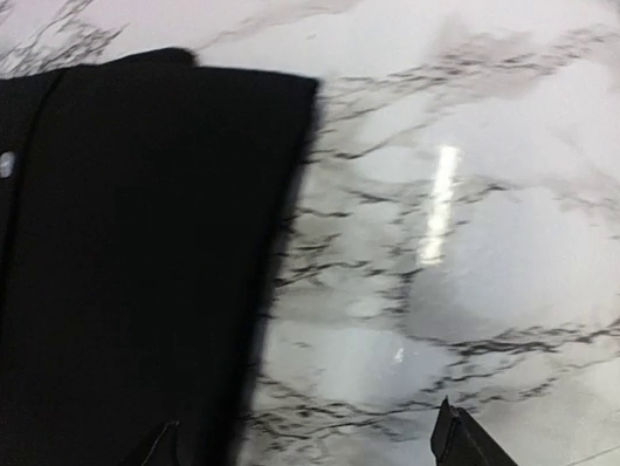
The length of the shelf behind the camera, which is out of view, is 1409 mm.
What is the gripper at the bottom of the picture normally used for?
It is used for grasping and holding objects.
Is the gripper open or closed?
The gripper is open, with its two tips spread apart.
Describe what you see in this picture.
A piece of black fabric, possibly a garment, lies on a glossy white marble-patterned surface with dark veins, and the dark tips of a gripper show at the bottom edge.
Estimate depth: the black shirt located at x=133, y=253. Round it.
14 cm
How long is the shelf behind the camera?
The shelf behind the camera is 1409 mm long.
Could you check which is nearer to the camera, pixel x=27, y=317 or pixel x=107, y=7?
pixel x=27, y=317
